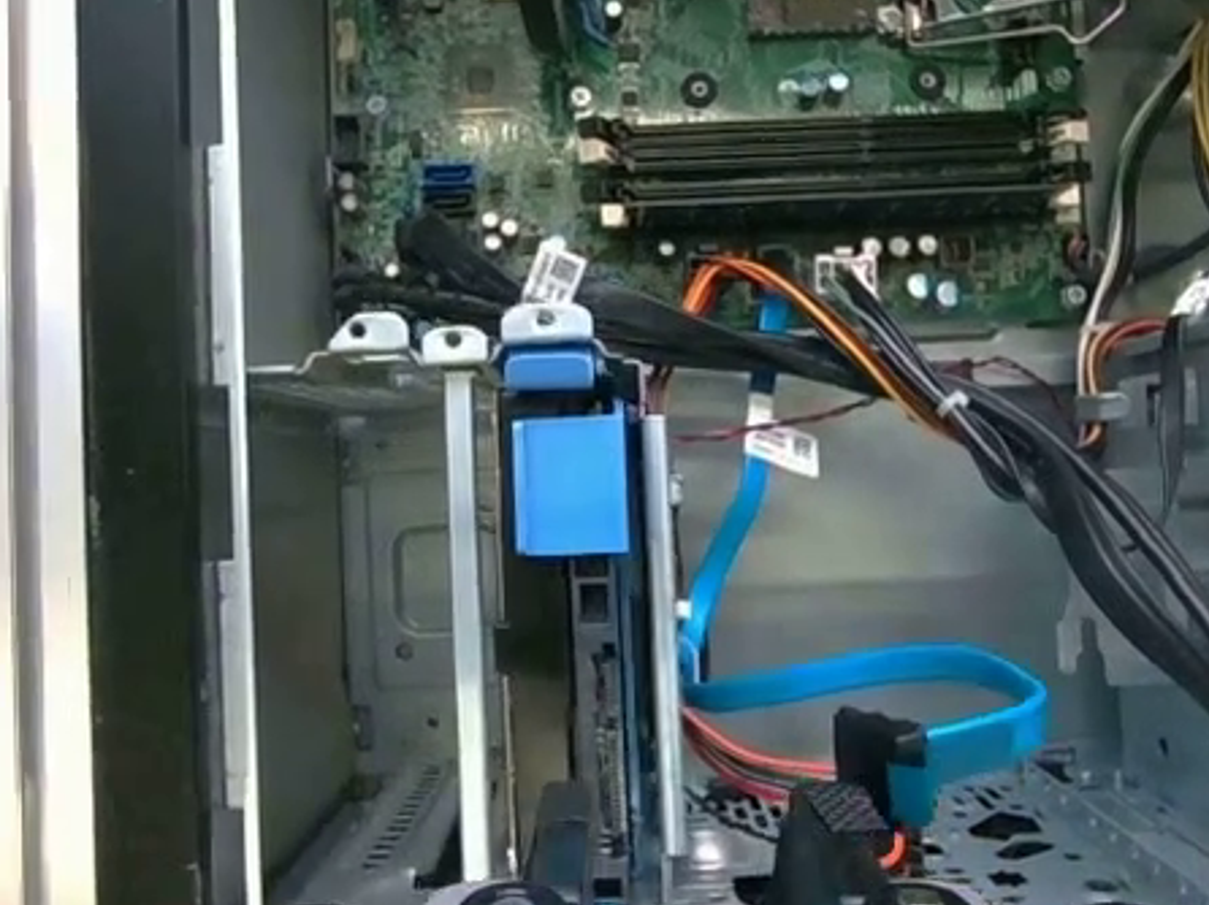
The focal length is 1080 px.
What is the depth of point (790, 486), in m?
0.363
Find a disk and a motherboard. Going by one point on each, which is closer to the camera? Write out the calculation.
Disk: pixel (578, 646), depth: about 20.8 cm
Motherboard: pixel (798, 23), depth: about 35.0 cm
Depths: 20.8 < 35.0
Answer: disk
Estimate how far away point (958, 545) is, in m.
0.363
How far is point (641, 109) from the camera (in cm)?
35.0
